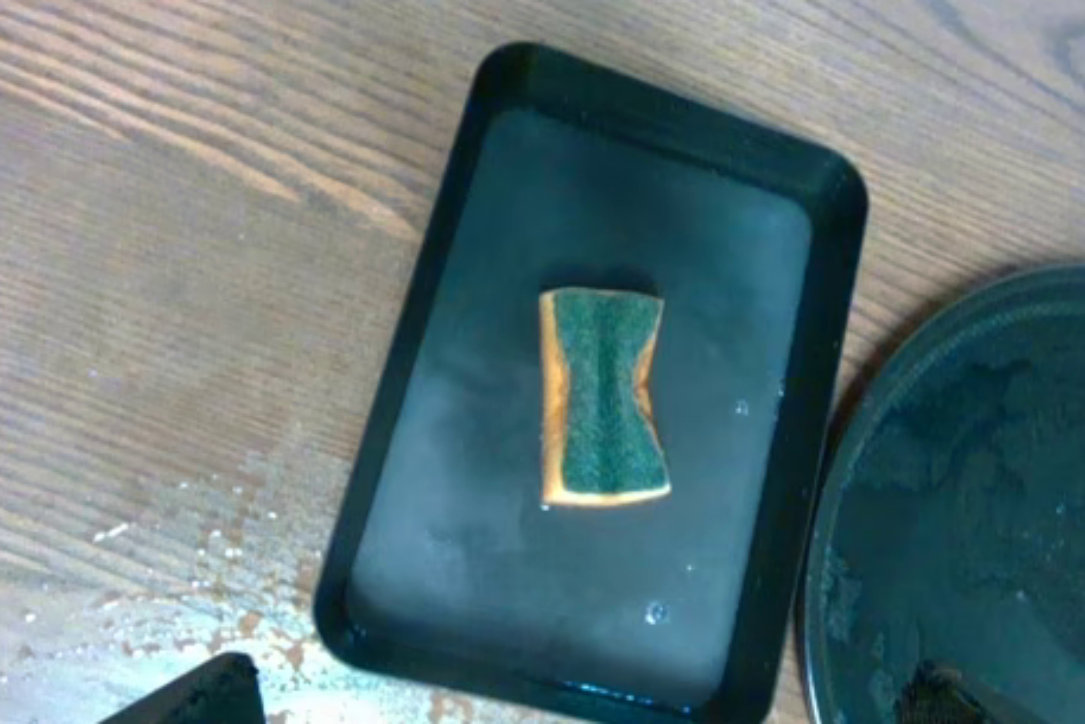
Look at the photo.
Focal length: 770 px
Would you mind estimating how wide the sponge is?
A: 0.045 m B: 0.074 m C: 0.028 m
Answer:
A
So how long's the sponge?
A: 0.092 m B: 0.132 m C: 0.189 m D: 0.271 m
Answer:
A
